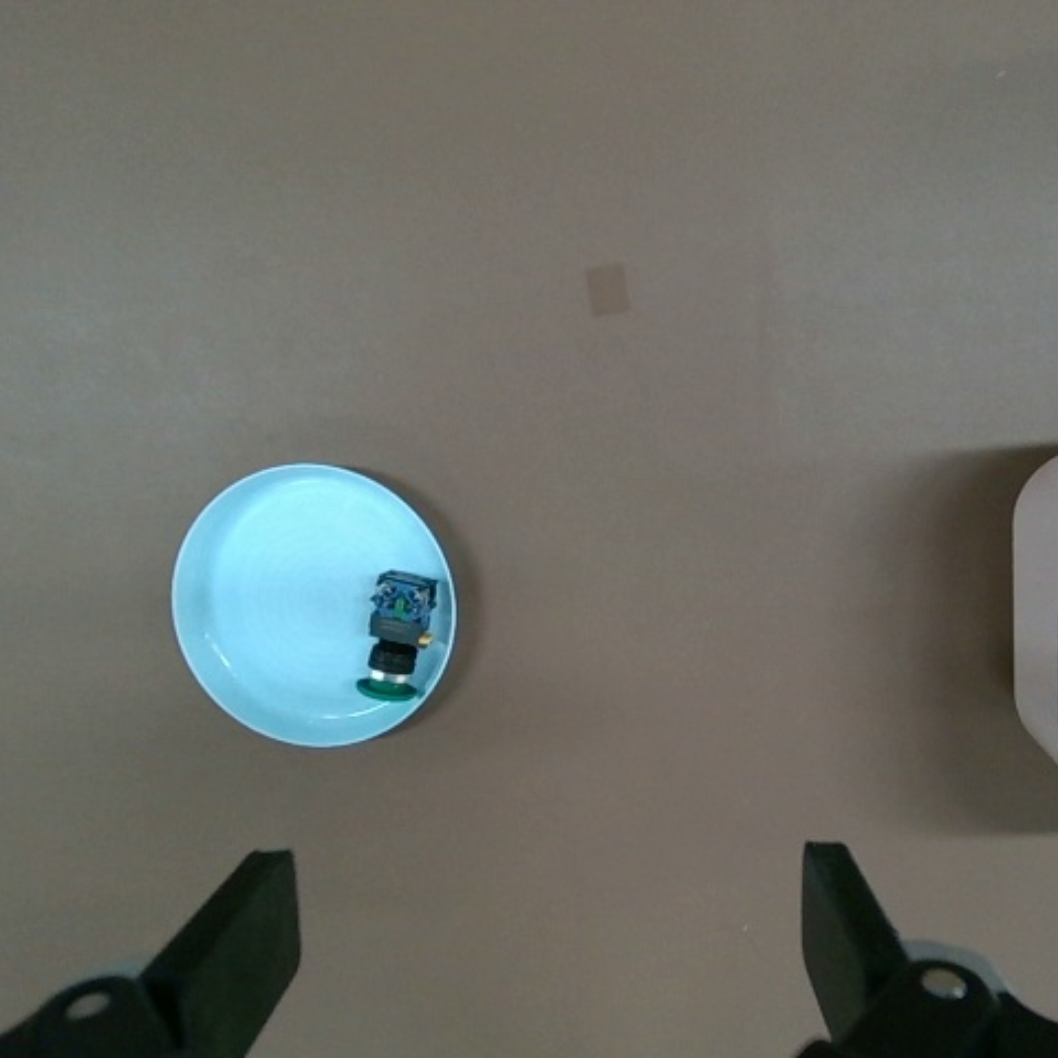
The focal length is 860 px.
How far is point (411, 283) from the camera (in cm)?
53.6
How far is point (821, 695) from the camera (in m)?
0.557
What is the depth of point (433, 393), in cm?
54.4
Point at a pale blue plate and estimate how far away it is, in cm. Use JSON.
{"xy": [281, 563], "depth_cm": 56.2}
